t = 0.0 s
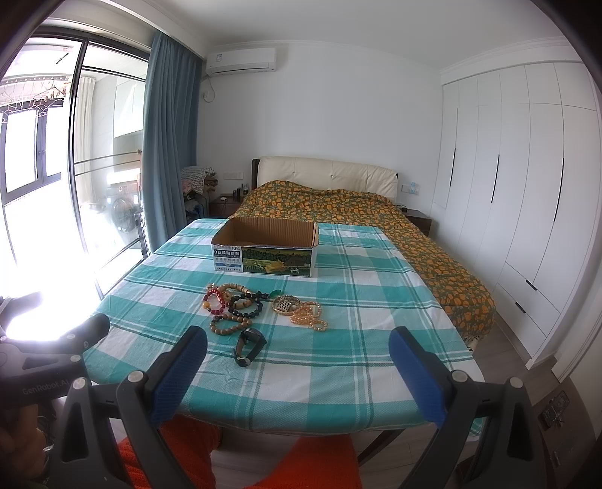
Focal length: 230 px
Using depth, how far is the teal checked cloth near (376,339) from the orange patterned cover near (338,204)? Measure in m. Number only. 2.07
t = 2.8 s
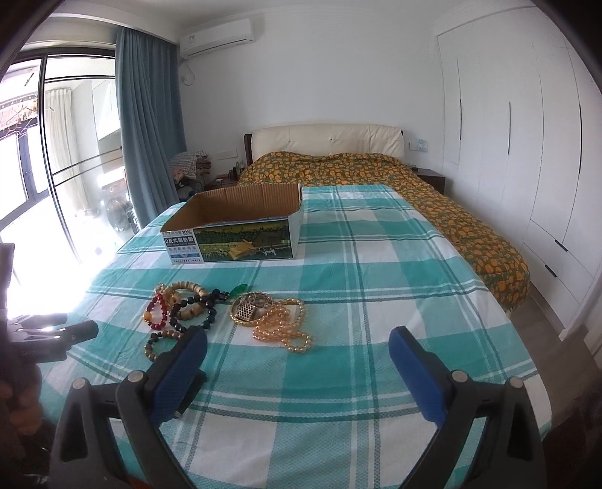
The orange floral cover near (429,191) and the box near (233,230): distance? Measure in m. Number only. 1.73
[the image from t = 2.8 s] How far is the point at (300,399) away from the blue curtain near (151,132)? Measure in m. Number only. 2.18
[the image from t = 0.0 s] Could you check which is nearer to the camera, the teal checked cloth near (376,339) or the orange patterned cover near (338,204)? teal checked cloth
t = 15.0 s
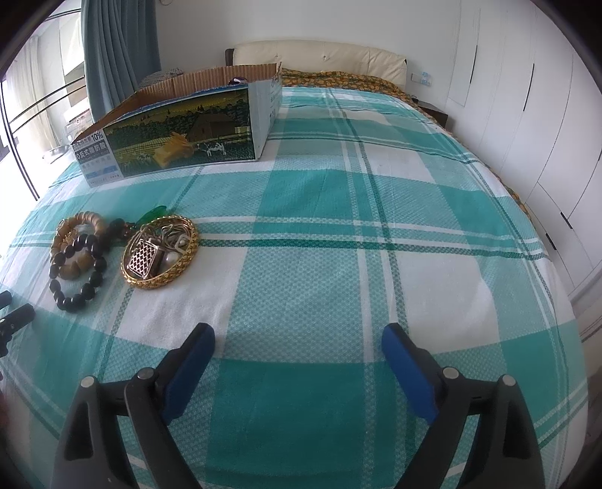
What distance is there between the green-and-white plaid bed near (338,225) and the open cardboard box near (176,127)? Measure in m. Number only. 0.19
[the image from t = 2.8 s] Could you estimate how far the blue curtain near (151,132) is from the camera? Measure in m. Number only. 1.47
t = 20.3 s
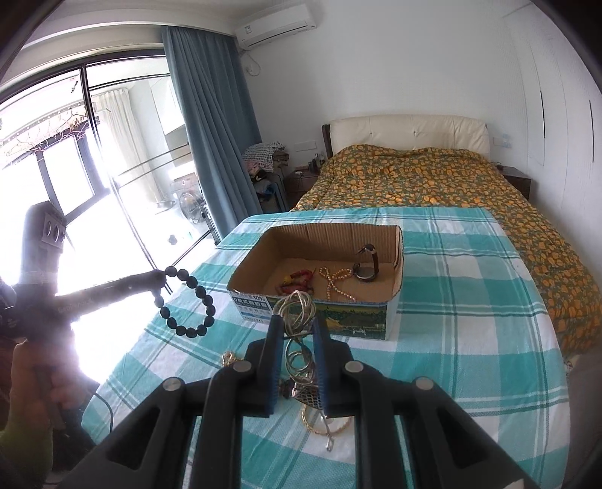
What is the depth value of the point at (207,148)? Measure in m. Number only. 1.59
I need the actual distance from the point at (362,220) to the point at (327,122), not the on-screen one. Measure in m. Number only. 2.01
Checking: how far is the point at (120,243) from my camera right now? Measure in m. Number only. 2.10
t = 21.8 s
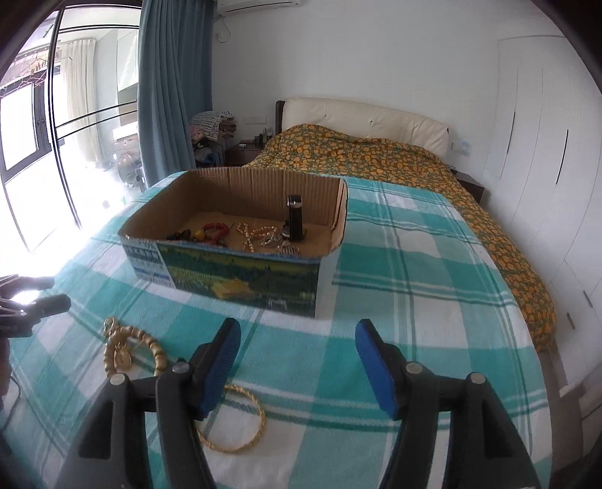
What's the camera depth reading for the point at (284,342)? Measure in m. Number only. 0.23
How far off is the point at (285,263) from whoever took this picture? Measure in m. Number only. 0.21
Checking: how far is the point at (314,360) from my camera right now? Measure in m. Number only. 0.21
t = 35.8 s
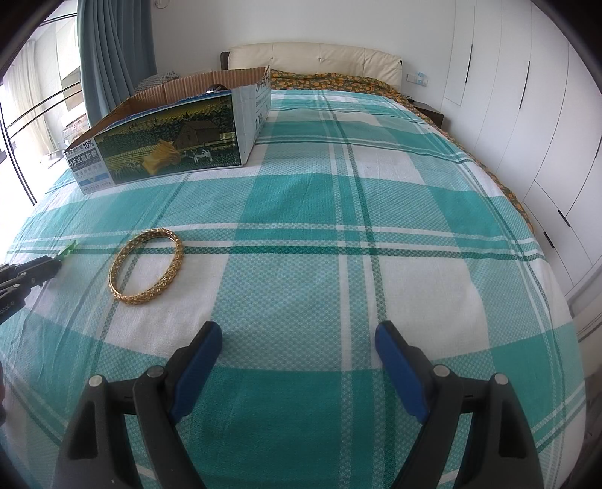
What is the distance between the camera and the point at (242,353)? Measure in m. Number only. 0.11
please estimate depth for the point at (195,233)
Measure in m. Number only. 0.16
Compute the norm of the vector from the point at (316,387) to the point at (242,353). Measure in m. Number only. 0.04
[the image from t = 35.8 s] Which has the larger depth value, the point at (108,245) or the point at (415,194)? point at (415,194)
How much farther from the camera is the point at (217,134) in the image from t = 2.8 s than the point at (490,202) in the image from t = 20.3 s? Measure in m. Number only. 1.23
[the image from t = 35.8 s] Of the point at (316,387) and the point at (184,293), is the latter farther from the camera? yes
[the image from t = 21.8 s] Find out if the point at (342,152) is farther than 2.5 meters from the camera no
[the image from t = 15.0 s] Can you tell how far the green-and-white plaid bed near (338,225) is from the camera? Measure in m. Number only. 0.16
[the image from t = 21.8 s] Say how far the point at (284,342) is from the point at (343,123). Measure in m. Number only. 2.16
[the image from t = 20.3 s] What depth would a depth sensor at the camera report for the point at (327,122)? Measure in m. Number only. 2.13
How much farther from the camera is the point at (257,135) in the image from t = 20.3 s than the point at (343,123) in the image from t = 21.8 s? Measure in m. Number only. 0.61
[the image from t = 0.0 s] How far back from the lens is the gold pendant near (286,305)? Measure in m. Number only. 0.49
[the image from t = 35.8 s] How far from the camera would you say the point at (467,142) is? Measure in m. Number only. 1.60
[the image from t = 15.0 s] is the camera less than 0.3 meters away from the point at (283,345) yes
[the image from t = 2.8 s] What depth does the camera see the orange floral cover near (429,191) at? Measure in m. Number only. 1.57
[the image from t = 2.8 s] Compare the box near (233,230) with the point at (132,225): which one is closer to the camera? box near (233,230)
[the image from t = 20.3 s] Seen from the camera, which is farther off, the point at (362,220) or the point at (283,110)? point at (283,110)
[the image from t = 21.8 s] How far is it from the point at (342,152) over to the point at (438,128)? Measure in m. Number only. 1.07
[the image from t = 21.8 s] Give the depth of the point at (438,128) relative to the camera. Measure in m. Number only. 1.67
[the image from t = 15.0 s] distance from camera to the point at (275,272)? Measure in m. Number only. 0.14
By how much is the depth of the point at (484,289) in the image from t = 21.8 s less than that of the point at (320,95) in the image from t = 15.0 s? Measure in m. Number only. 0.16
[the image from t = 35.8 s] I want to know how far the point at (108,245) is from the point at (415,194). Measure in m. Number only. 0.29
